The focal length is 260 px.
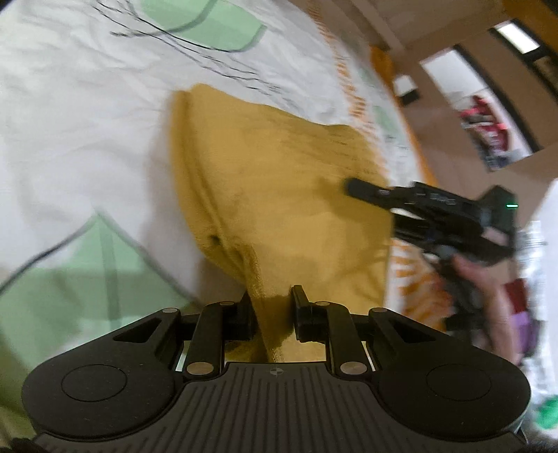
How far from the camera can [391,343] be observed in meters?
0.07

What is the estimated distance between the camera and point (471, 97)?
45.00 inches

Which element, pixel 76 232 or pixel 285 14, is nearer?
pixel 76 232

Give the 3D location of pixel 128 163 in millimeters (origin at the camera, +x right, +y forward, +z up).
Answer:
(-91, 138, 43)

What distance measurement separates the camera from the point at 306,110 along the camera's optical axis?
12.85 inches

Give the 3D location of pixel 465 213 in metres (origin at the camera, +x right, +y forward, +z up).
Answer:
(0.128, 0.141, 0.013)

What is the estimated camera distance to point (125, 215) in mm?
127

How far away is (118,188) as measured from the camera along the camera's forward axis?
129 mm

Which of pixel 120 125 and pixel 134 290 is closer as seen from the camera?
pixel 134 290

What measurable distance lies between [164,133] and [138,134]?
20 mm

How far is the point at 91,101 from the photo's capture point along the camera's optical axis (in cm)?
12.7

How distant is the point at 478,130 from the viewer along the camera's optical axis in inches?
39.62

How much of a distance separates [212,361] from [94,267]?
8.7cm

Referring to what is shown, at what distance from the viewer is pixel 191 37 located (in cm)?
22.9

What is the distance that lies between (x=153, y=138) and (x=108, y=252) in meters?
0.09

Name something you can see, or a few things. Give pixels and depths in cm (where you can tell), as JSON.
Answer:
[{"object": "mustard-yellow knitted garment", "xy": [279, 188]}, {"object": "white printed bedsheet", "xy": [70, 115], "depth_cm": 11.4}]

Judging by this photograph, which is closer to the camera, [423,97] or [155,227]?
[155,227]

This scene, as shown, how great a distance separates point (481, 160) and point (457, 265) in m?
0.83
